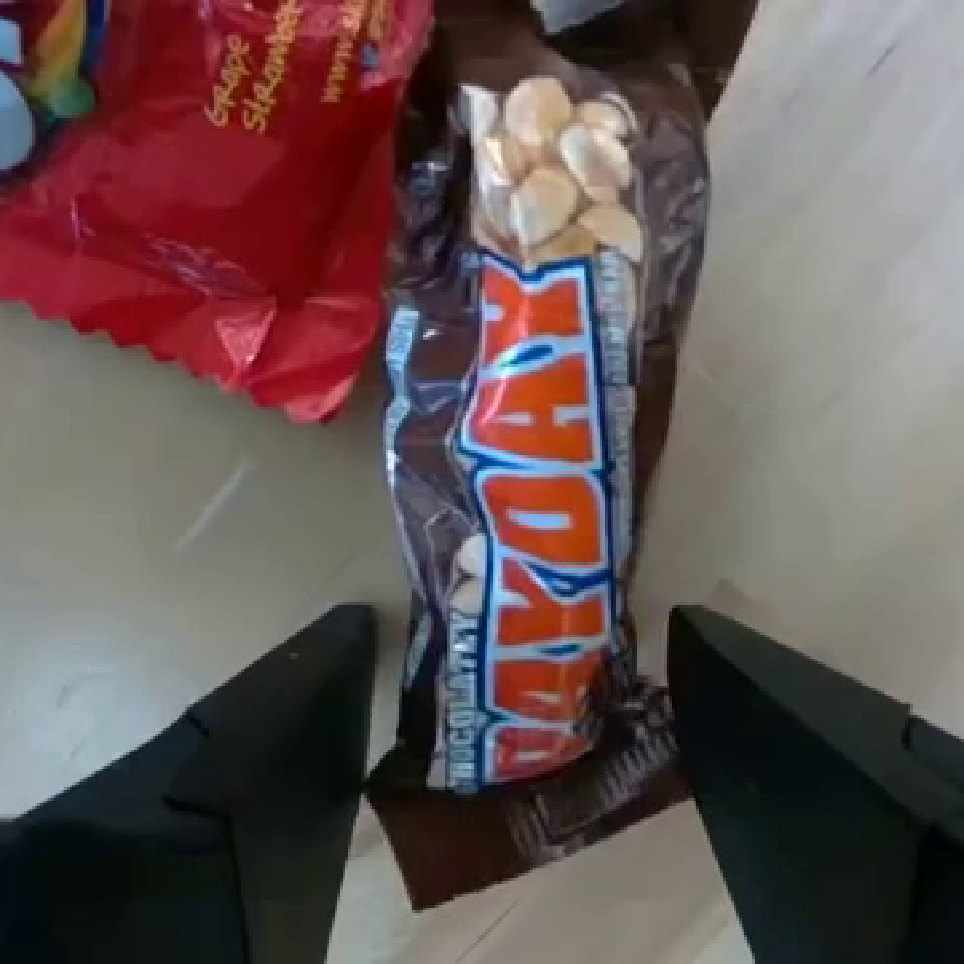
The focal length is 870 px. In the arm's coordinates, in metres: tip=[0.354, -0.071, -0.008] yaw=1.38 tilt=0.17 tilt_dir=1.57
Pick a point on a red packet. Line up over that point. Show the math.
Red packet: at (116, 159)
Spot straight below the gripper: (521, 641)
Gap right in the picture ≈ -0.040 m
Gap up in the picture ≈ 0.056 m
Picture right, in the arm's axes = (cos(yaw), sin(yaw)) = (cos(1.38), sin(1.38)) = (0.190, 0.982)
Picture up, in the arm's axes = (-sin(yaw), cos(yaw)) = (-0.982, 0.190)
Move = gap right × picture right + gap up × picture up = -0.040 × (0.190, 0.982) + 0.056 × (-0.982, 0.190) = (-0.063, -0.029) m
Goal = tip + move = (0.354, -0.071) + (-0.063, -0.029) = (0.291, -0.100) m
Distance to move = √((-0.063)² + (-0.029)²) = 0.069 m
Lined up to begin with (within 0.02 m)? 0.069 ≥ 0.02, so no
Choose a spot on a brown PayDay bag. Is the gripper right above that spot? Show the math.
Brown PayDay bag: at (555, 129)
Spot straight below the gripper: (521, 641)
Gap right in the picture ≈ -0.004 m
Gap up in the picture ≈ 0.058 m
Picture right, in the arm's axes = (cos(yaw), sin(yaw)) = (cos(1.38), sin(1.38)) = (0.190, 0.982)
Picture up, in the arm's axes = (-sin(yaw), cos(yaw)) = (-0.982, 0.190)
Move = gap right × picture right + gap up × picture up = -0.004 × (0.190, 0.982) + 0.058 × (-0.982, 0.190) = (-0.058, 0.007) m
Goal = tip + move = (0.354, -0.071) + (-0.058, 0.007) = (0.296, -0.064) m
Distance to move = √((-0.058)² + 0.007²) = 0.058 m
Lined up (within 0.02 m)? 0.058 ≥ 0.02, so no
